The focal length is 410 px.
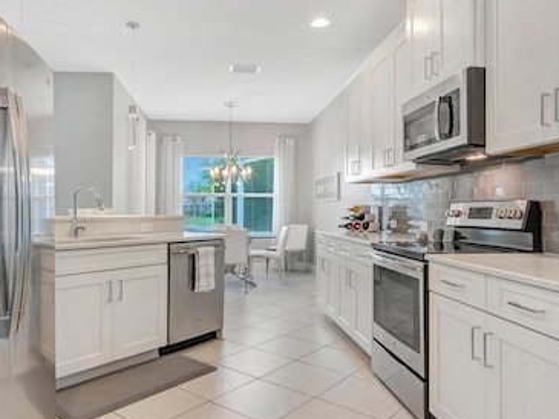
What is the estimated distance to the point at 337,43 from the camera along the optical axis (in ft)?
13.3

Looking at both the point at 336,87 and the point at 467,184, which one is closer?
the point at 467,184

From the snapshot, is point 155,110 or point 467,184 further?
point 155,110

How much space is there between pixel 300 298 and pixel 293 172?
3.21 metres

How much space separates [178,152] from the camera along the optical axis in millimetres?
7599

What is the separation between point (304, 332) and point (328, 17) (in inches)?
109

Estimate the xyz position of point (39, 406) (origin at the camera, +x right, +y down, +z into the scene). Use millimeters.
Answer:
(-956, 780, 1630)

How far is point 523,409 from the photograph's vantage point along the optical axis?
1.45 metres

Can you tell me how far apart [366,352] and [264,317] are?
1501 mm

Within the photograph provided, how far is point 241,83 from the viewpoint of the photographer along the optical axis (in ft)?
17.7

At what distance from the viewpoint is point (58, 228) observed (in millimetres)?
2806

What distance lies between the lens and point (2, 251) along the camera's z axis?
1.32m

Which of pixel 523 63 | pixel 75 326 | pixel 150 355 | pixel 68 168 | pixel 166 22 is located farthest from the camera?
pixel 68 168

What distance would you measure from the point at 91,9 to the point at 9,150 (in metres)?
2.55

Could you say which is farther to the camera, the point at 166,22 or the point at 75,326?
the point at 166,22

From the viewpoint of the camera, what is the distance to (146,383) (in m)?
2.61

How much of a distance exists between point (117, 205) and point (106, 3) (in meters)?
2.63

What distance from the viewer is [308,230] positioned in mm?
7413

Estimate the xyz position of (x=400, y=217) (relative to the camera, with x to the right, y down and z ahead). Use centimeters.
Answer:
(115, 8, 389)

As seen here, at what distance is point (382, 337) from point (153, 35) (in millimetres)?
3321

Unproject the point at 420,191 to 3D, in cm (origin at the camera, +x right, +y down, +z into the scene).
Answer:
(121, -15, 353)

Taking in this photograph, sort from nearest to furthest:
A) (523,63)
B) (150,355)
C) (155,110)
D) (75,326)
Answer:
(523,63) → (75,326) → (150,355) → (155,110)

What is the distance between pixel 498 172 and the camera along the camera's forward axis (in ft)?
8.17
